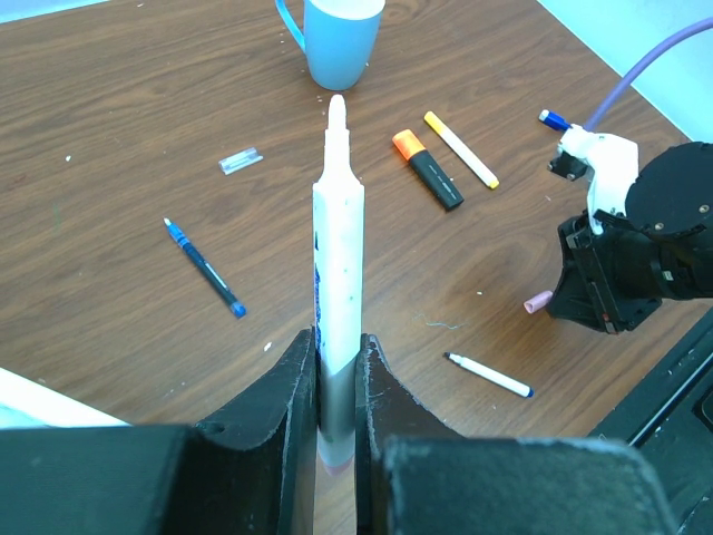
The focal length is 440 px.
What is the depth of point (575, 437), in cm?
39.1
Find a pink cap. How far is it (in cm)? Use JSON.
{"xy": [540, 300], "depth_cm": 44.0}
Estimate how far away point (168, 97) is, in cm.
47.3
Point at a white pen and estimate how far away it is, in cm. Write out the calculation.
Pixel: (481, 370)
Endpoints: (444, 353), (533, 394)
Size in the image = √((533 - 444)² + (394 - 353)²) = 98 px
Physical size ≈ 8.9 cm
Depth = focal length × physical size / size in the image = 440 × 8.9 / 98 = 40.0 cm
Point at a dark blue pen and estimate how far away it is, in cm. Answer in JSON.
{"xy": [236, 307], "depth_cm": 37.9}
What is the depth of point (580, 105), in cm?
59.7
